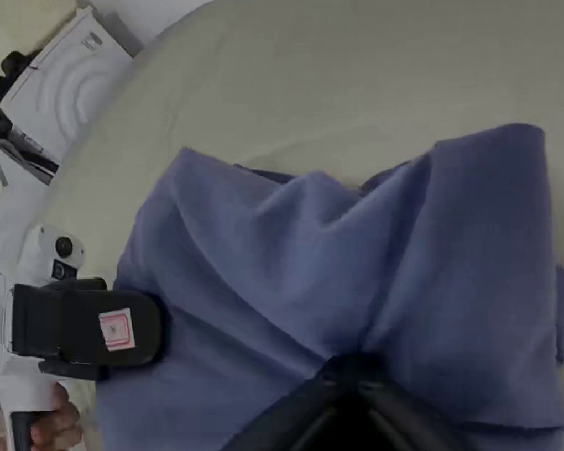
The bed at (516, 37) appears at a camera distance of 0.14 m.
The spot at (443, 61) appears at a camera distance of 0.16 m.
The spot at (84, 198) appears at a camera distance of 0.47 m.
The blue shirt at (343, 283) appears at a camera distance of 0.11 m.
The spot at (178, 62) appears at a camera distance of 0.54 m.
The spot at (389, 324) appears at a camera distance of 0.09 m.
Measured from the camera, the spot at (547, 122) is 0.10 m away.
